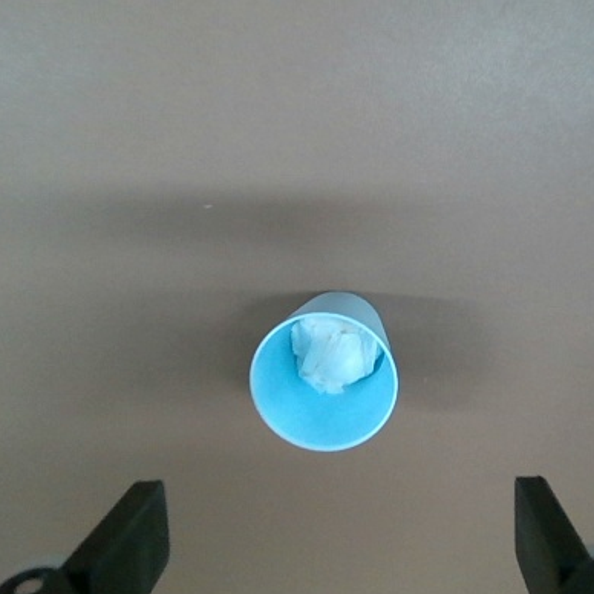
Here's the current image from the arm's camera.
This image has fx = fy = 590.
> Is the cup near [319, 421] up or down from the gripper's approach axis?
Down
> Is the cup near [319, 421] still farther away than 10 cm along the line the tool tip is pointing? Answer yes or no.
Yes
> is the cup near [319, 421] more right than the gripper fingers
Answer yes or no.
No
